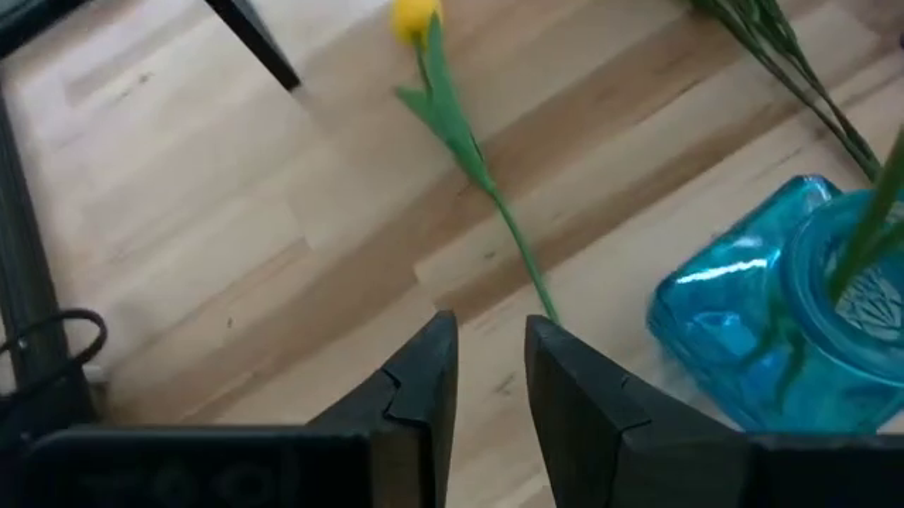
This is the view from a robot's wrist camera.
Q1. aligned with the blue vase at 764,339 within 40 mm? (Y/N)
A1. N.

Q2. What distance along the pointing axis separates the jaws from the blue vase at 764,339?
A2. ~1.4 cm.

